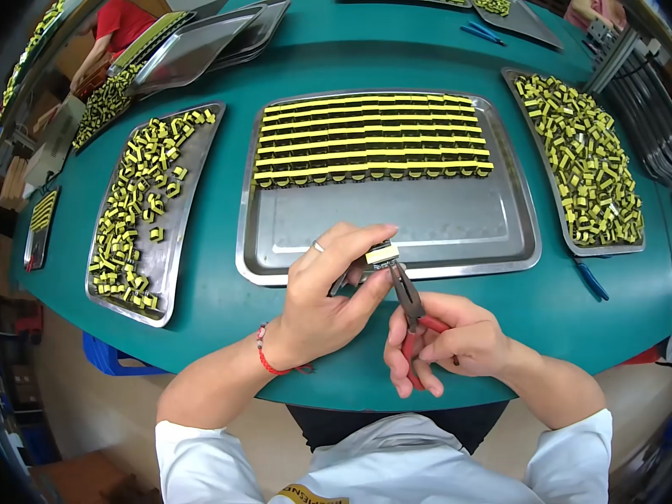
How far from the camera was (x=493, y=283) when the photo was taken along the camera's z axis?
0.263 meters

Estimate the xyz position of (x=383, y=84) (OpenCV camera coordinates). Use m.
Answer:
(0.090, -0.324, 0.418)

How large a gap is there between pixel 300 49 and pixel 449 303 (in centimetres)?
55.9

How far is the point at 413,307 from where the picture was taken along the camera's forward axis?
188mm

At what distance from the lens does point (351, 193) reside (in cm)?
32.6

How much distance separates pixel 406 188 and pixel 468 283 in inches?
5.65

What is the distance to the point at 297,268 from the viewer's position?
0.651 feet

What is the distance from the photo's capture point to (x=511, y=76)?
0.334 metres

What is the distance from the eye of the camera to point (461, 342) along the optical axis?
0.175 metres

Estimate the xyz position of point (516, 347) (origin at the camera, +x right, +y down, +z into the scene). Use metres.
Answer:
(0.171, 0.093, 0.190)

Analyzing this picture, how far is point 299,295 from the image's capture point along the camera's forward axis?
0.183 m

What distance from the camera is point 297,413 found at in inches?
18.49

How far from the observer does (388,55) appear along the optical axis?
41.1 cm

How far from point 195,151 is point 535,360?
1.873 feet

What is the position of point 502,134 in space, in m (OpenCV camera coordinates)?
(0.255, -0.180, 0.307)

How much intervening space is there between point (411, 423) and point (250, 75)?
0.758 meters
